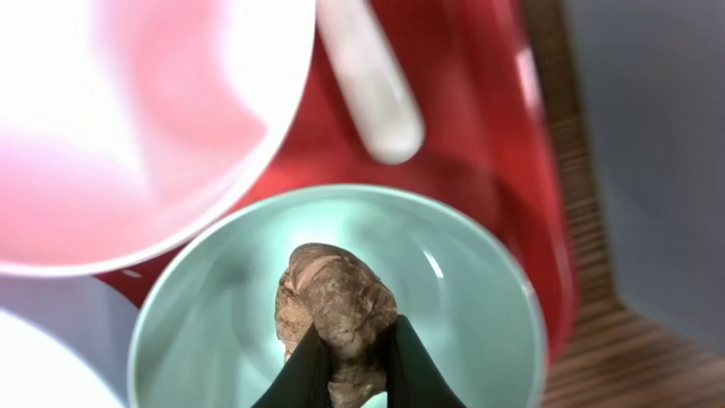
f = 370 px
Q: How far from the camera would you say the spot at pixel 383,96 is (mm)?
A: 125 mm.
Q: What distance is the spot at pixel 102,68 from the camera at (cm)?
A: 12.3 cm.
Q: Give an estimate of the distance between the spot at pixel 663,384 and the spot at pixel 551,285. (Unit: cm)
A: 9.7 cm.
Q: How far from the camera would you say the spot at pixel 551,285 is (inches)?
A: 5.7 in.
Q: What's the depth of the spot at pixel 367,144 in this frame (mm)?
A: 131 mm.
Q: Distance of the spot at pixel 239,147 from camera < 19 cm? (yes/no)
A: Yes.
